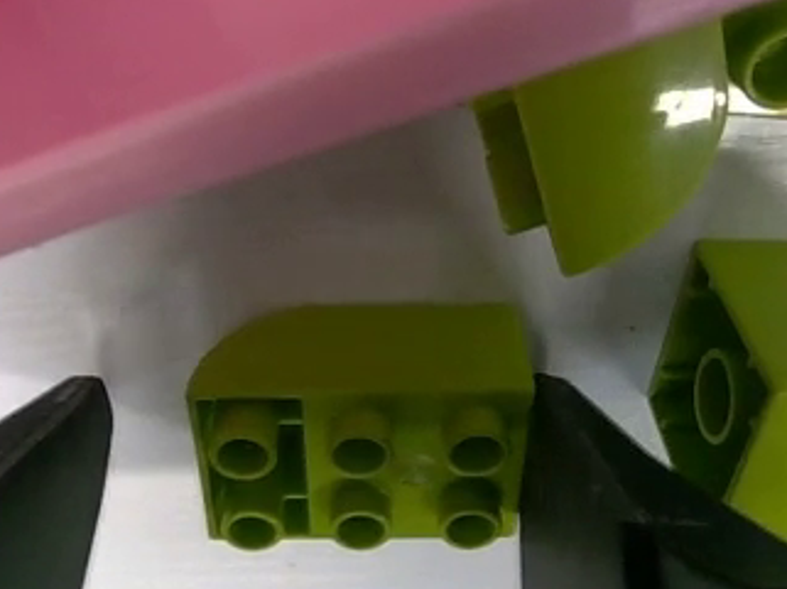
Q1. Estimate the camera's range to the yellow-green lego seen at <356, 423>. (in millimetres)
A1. Around 129 millimetres

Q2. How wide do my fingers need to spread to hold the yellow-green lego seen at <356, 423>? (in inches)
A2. Around 1.8 inches

